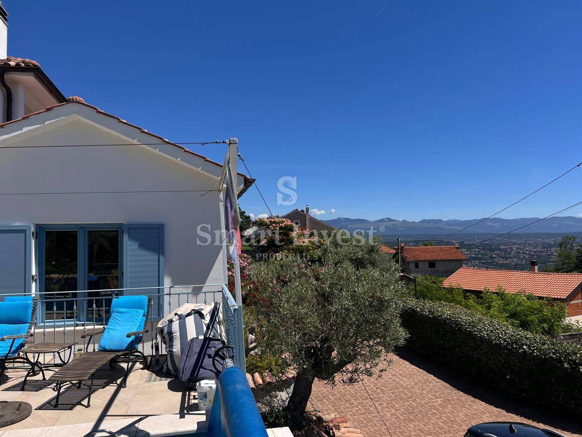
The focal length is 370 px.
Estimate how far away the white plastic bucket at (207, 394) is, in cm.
387.5
